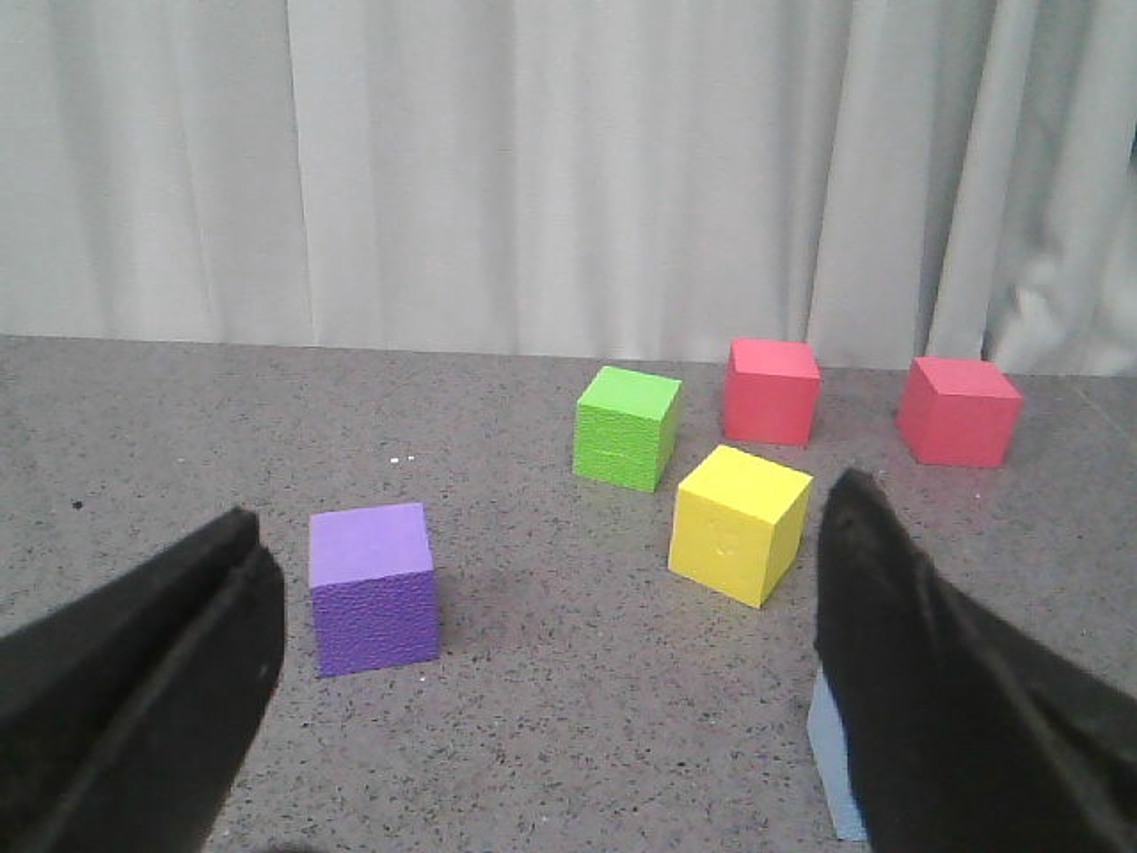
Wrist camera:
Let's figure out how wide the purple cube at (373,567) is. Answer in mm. 59 millimeters.
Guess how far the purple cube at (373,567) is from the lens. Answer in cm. 43.5 centimeters.
